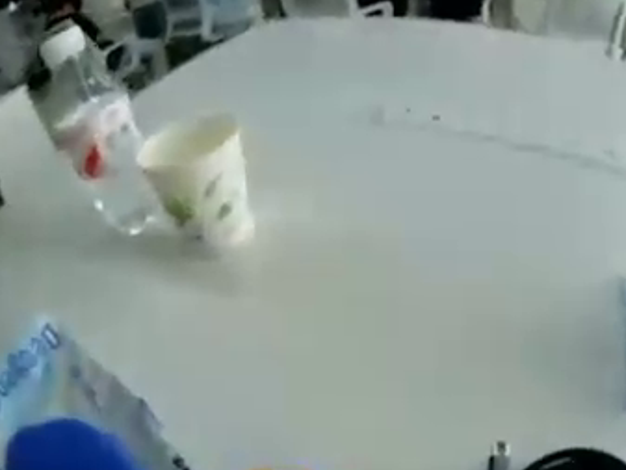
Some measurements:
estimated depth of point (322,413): 17.3 centimetres
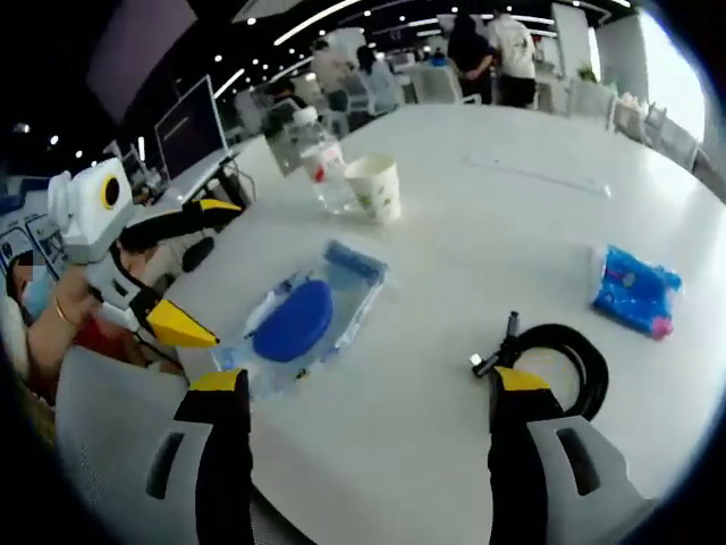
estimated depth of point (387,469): 13.3 centimetres
